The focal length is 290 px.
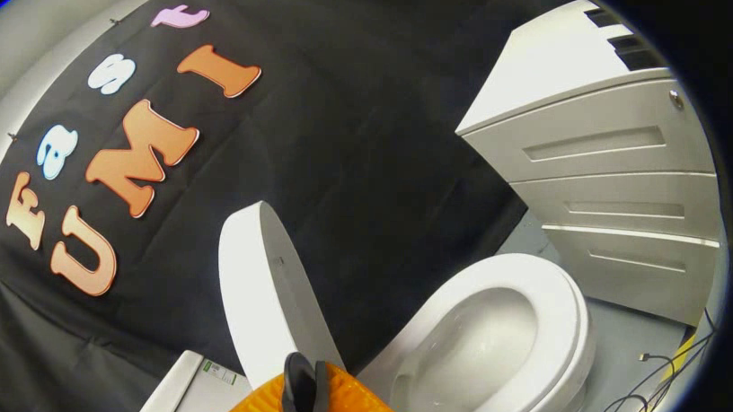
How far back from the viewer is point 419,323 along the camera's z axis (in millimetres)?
503

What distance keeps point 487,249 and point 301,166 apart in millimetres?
793

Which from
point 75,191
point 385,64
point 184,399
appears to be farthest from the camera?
point 385,64

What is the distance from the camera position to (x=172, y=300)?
0.793 m

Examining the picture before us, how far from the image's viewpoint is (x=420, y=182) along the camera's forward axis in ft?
3.498

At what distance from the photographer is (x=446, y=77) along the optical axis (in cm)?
111.4

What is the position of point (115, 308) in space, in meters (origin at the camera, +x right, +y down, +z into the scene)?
(-0.899, 0.393, 0.715)

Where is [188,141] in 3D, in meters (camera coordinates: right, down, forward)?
(-0.557, -0.268, 0.815)

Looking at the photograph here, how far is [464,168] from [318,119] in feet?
1.938

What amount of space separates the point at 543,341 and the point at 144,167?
1.117 meters

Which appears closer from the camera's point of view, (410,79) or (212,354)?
(212,354)

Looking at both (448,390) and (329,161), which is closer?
(448,390)

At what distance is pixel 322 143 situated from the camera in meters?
0.952

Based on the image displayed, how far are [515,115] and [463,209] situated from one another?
826mm

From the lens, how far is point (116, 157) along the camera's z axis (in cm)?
72.8

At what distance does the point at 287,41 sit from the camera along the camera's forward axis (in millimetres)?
921

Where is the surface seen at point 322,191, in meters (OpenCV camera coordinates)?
(-0.139, -0.055, 0.951)

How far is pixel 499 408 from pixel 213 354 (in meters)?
1.007

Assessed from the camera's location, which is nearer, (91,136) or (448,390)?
(448,390)

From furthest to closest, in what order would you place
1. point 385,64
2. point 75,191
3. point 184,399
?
point 385,64
point 75,191
point 184,399

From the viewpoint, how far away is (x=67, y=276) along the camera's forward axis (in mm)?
648

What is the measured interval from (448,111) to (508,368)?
103.4 cm

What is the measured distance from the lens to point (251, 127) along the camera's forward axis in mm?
881
